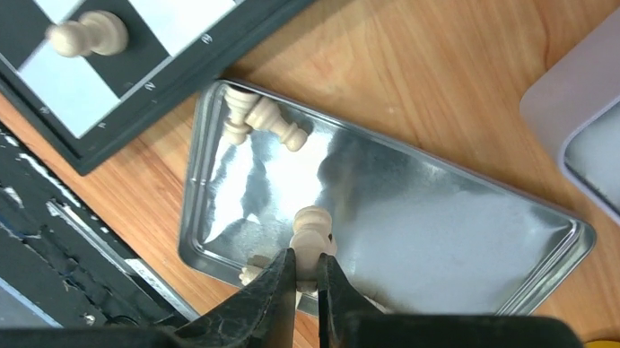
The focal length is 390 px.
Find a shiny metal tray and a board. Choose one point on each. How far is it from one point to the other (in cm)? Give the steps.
Shiny metal tray: pixel (456, 246), depth ≈ 20.2 cm
Board: pixel (91, 98), depth ≈ 17.3 cm
Difference across the image ≈ 18.8 cm
Depth difference = 20.2 − 17.3 = 2.9 cm
Distance = √(difference across the image² + depth difference²) = √(18.8² + 2.9²) = 19.0 cm
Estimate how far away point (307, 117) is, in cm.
17.9
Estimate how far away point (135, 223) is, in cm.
23.8
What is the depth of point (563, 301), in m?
0.21
